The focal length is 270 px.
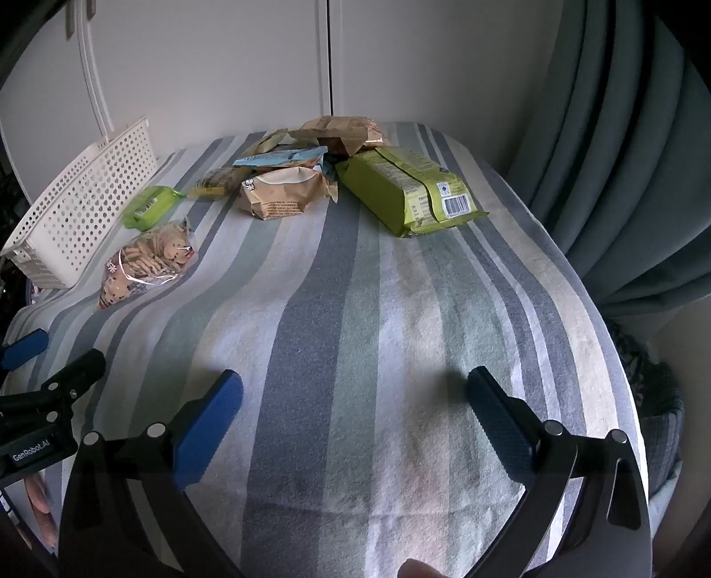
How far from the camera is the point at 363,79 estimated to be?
31.8 cm

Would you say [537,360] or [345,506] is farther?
[537,360]

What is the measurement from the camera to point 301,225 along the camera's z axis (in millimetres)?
234

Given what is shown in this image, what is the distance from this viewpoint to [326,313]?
13.3 centimetres

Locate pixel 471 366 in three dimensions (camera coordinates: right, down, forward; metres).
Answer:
(0.053, 0.033, 0.114)

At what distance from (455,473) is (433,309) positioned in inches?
3.16

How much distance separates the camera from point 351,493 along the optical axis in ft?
0.274

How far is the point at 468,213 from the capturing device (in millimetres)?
212

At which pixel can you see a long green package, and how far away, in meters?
(409, 194), 0.196 meters

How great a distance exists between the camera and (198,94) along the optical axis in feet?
0.955

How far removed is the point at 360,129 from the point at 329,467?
24.6cm

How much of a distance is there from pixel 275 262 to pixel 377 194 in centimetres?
10.1

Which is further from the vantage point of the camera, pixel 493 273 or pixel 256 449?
pixel 493 273

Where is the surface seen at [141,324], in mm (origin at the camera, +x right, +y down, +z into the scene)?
(-132, 19, 132)

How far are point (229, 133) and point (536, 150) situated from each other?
513mm

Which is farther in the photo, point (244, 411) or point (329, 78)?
point (329, 78)

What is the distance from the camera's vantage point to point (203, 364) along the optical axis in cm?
11.3

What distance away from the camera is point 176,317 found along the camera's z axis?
0.444ft

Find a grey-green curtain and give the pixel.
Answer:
[631, 156]
